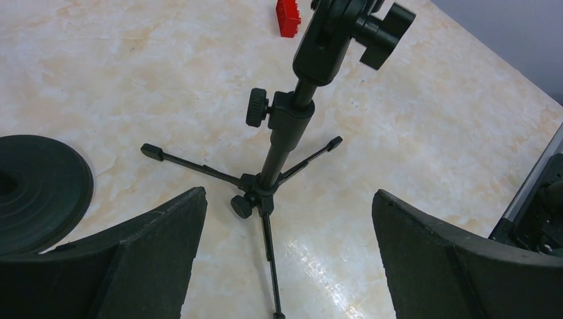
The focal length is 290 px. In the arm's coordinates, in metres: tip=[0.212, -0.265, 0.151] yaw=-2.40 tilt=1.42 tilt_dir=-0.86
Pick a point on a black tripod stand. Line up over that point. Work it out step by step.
Black tripod stand: at (342, 21)
Going straight down, the gripper lands at: (253, 256)
Offset right in the picture ≈ 0.007 m
Offset up in the picture ≈ 0.046 m
Picture right, in the arm's axes = (cos(yaw), sin(yaw)) = (cos(-2.40), sin(-2.40)) = (-0.737, -0.675)
Picture up, in the arm's axes = (-sin(yaw), cos(yaw)) = (0.675, -0.737)
Move = offset right × picture right + offset up × picture up = 0.007 × (-0.737, -0.675) + 0.046 × (0.675, -0.737) = (0.026, -0.039) m
New position = tip + move = (0.212, -0.265) + (0.026, -0.039) = (0.238, -0.304) m
Length of the move = √(0.026² + (-0.039)²) = 0.047 m
Lined up to begin with (within 0.02 m)? 0.047 ≥ 0.02, so no
